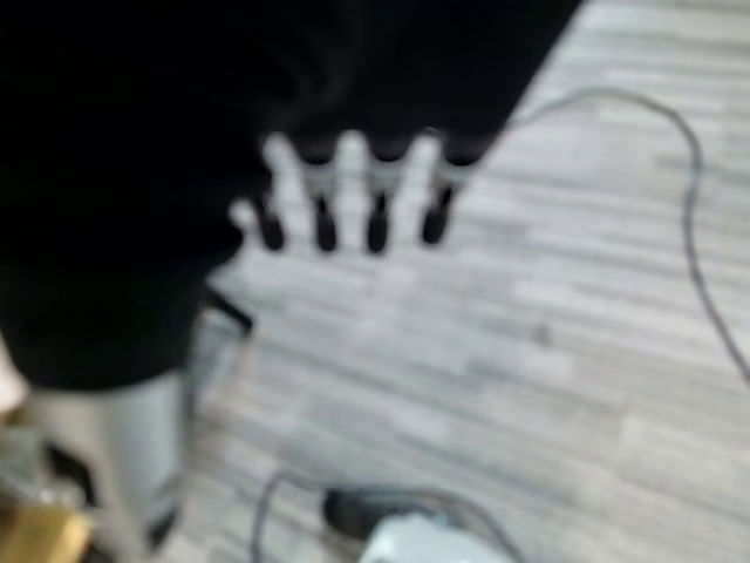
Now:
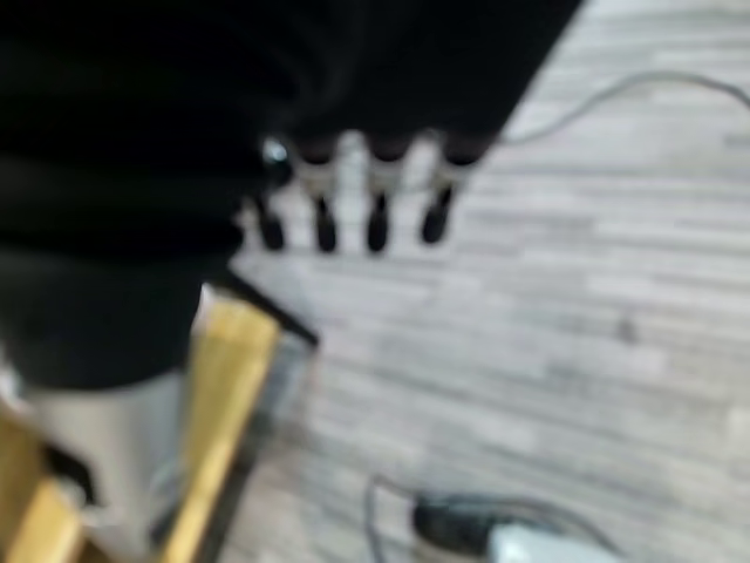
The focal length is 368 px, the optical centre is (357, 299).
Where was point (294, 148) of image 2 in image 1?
on the gripper
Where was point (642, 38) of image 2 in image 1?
[597, 53]
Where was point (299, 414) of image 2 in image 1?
[224, 398]
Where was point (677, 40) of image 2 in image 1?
[628, 59]
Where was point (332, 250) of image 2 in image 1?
on the gripper
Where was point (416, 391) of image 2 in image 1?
[343, 380]
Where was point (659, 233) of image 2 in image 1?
[584, 245]
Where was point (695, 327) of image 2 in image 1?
[604, 337]
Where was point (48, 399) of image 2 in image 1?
on the gripper
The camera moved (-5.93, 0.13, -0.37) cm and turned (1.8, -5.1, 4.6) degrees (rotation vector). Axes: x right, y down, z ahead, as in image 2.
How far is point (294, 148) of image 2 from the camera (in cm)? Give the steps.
Same point in image 1: it moves with the camera, so can't triangulate
Depth by eye ≈ 10.2 cm
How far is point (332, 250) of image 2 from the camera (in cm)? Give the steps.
Same point in image 1: it moves with the camera, so can't triangulate
Depth by eye ≈ 15.9 cm
